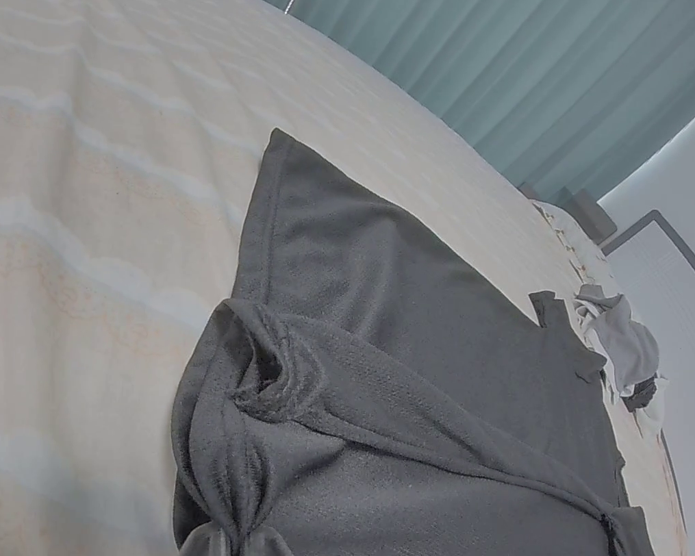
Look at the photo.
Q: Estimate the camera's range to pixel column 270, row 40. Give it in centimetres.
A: 55 cm
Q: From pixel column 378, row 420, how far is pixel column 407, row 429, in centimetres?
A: 2 cm
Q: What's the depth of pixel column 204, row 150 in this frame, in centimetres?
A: 21 cm
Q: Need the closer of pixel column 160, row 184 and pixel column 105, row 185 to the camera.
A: pixel column 105, row 185
